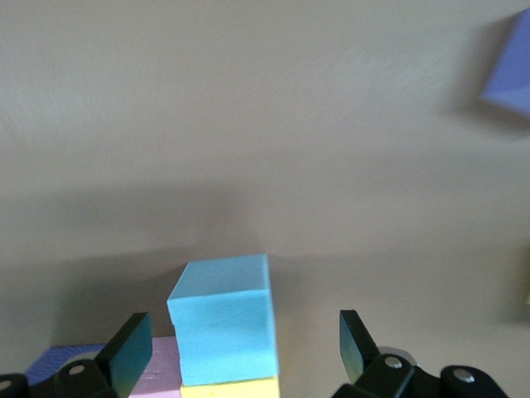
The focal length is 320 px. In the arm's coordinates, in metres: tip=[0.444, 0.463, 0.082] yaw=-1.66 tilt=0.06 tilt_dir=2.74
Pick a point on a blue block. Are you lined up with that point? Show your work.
Blue block: pixel (219, 302)
Spot straight below the gripper: (248, 296)
Offset right in the image ≈ -0.017 m
Offset up in the image ≈ -0.004 m
Image right, in the arm's axes = (cos(yaw), sin(yaw)) = (cos(-1.66), sin(-1.66)) = (-0.089, -0.996)
Image up, in the arm's axes = (-sin(yaw), cos(yaw)) = (0.996, -0.089)
Move = offset right × image right + offset up × image up = -0.017 × (-0.089, -0.996) + (-0.004) × (0.996, -0.089) = (-0.002, 0.017) m
New position = tip + move = (0.444, 0.463) + (-0.002, 0.017) = (0.442, 0.480) m
Distance to move = √((-0.002)² + 0.017²) = 0.017 m
Lined up (within 0.02 m)? 0.017 < 0.02, so yes
